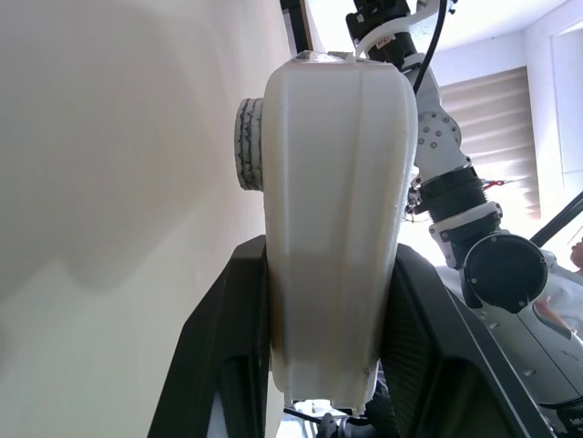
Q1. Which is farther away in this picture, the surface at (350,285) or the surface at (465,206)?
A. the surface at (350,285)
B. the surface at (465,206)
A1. B.

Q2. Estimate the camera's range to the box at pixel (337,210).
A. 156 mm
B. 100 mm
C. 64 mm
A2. C.

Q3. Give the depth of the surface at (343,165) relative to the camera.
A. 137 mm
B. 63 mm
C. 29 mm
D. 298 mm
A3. B.

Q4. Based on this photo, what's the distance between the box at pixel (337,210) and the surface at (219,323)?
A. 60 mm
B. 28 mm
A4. B.

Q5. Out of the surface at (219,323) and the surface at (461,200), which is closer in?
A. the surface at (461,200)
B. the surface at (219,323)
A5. B.

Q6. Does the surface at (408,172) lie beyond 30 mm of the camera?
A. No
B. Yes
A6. B.

